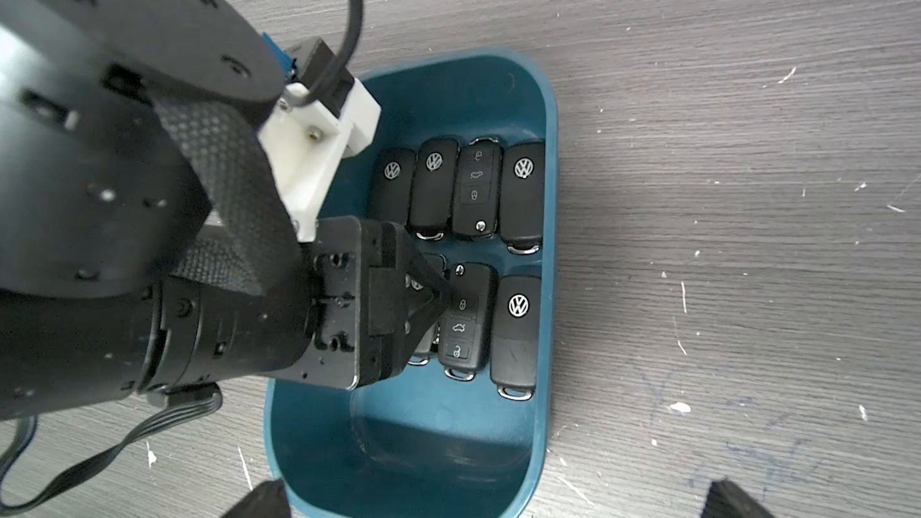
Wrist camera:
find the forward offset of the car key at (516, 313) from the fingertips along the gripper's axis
15.0cm
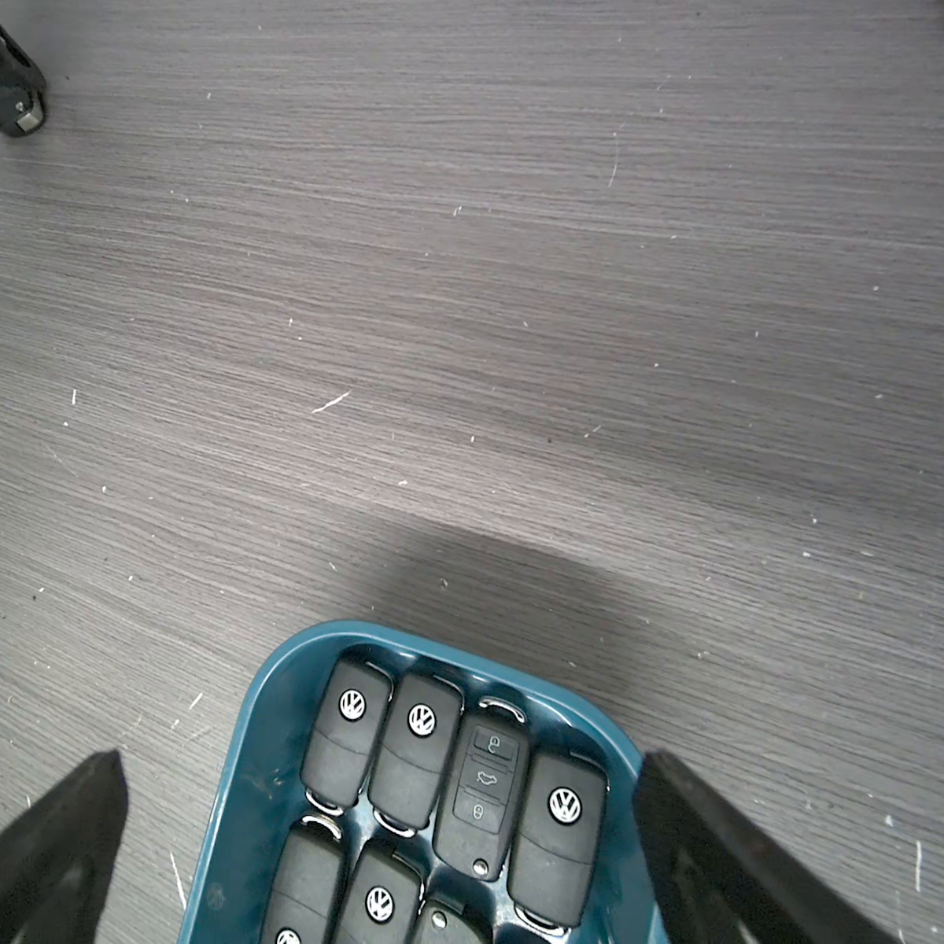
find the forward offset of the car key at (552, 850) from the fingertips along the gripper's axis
6.7cm
